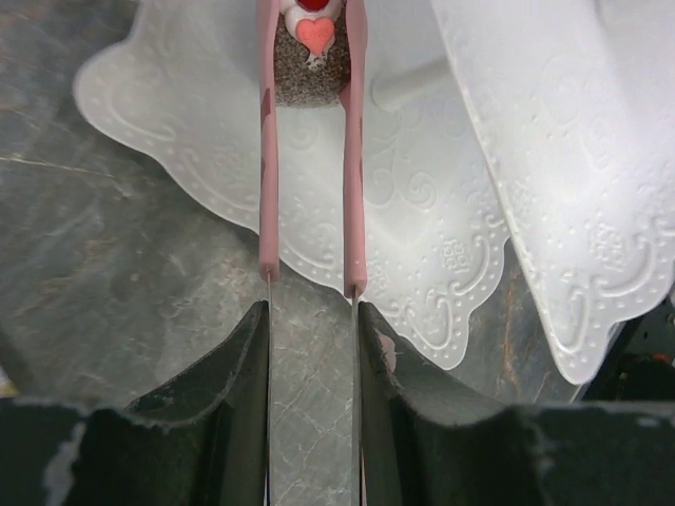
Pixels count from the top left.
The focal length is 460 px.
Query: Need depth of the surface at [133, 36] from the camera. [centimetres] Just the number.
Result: 18.6
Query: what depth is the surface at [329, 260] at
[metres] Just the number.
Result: 0.240
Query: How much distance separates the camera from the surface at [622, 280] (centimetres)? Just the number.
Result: 15.9
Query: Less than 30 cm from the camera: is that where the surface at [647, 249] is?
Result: Yes
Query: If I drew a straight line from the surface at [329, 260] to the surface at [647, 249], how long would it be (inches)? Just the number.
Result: 5.4
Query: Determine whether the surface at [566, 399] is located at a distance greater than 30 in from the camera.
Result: No
